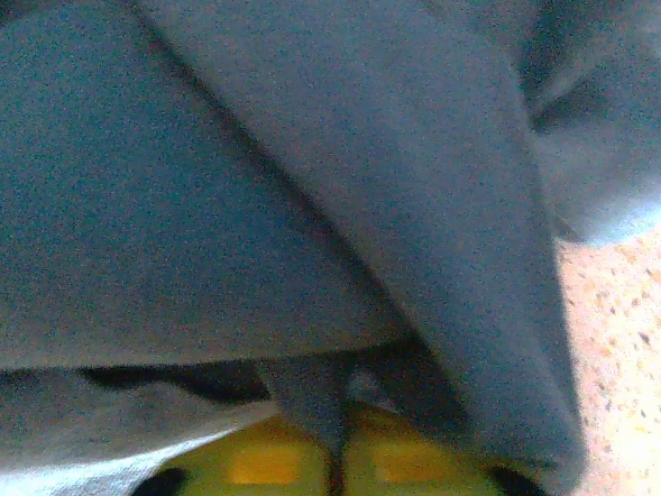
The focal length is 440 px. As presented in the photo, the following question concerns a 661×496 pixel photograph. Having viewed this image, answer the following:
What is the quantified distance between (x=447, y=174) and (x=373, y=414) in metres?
0.05

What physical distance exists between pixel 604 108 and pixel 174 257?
11.0cm

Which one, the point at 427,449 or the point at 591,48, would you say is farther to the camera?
the point at 591,48

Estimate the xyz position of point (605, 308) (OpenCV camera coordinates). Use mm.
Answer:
(99, 22, 157)

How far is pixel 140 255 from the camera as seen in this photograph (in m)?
0.06

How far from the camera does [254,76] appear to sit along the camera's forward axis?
0.210 ft

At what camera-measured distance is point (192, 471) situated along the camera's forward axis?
6.3cm

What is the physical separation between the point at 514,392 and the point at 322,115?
48 millimetres

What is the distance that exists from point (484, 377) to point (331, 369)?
26mm

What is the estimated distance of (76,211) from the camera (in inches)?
2.38

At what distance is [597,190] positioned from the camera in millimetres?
122

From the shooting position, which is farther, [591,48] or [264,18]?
[591,48]

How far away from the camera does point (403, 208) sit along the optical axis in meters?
0.06

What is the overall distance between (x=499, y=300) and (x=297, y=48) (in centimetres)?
4.8

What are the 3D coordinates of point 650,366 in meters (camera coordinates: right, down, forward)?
(0.116, 0.043, 0.158)

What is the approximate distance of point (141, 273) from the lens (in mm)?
60

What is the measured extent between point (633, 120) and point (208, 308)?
11.6 centimetres

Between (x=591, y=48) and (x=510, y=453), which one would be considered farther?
(x=591, y=48)

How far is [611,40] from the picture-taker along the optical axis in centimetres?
11.0

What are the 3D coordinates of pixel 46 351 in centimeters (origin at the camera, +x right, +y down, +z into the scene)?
(-4.0, 1.5, 6.1)

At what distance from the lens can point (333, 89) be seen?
0.07m
